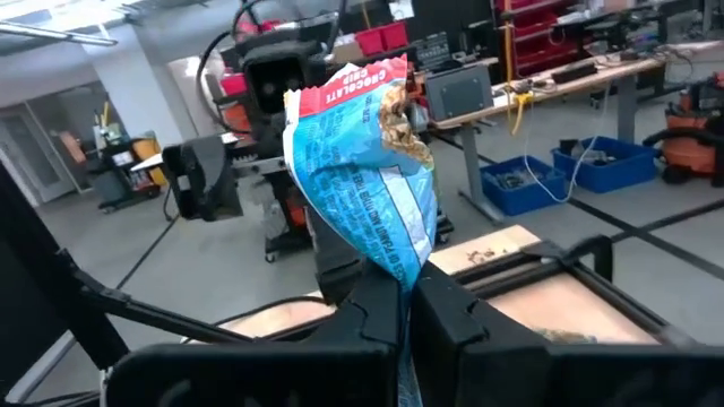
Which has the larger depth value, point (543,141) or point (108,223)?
Point (108,223)

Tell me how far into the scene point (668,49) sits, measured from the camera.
2.30 m

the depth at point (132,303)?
0.52 m

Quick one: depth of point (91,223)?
5.17 m

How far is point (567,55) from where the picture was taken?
4.62 m

